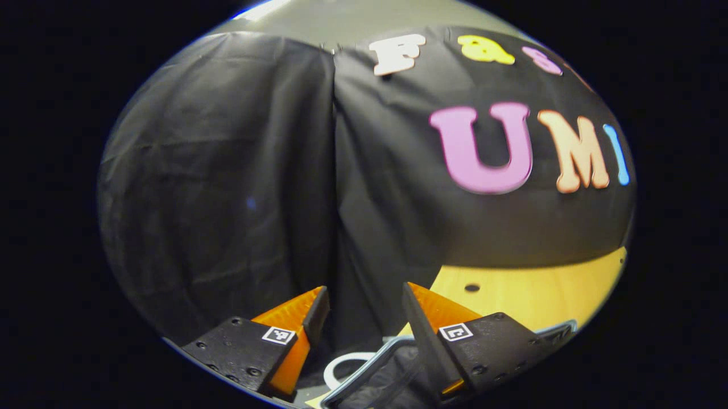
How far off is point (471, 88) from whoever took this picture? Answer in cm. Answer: Roughly 33.3 cm.
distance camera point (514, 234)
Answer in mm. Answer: Roughly 406 mm.
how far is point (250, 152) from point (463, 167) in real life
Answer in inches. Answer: Roughly 24.4 in.
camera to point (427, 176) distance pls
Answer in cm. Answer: Roughly 51.1 cm.
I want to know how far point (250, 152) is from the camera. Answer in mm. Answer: Roughly 454 mm.
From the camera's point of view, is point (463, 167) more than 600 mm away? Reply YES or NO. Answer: NO.
